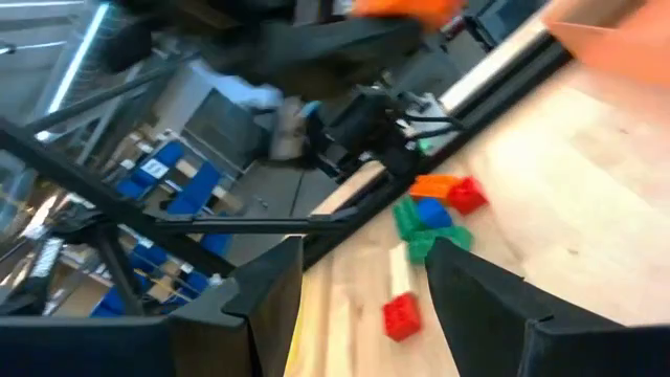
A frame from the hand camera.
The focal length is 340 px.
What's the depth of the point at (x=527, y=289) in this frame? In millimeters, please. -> 70 mm
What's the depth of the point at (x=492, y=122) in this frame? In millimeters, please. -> 431 mm
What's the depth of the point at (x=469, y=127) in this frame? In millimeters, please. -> 439 mm
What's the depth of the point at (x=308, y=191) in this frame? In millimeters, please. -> 3462 mm
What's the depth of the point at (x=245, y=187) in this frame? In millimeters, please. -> 4653 mm
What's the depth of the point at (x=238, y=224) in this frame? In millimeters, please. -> 536 mm
